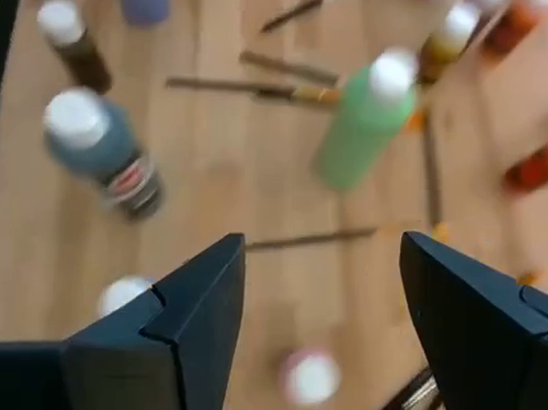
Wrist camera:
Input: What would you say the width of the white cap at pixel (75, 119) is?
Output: Roughly 3.2 centimeters.
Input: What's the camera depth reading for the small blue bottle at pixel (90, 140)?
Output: The camera is 24.9 centimeters from the small blue bottle at pixel (90, 140).
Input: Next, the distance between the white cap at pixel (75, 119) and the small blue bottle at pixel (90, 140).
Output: I'd say 1.7 centimeters.
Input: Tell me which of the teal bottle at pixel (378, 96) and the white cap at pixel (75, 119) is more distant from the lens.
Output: The teal bottle, it's more distant.
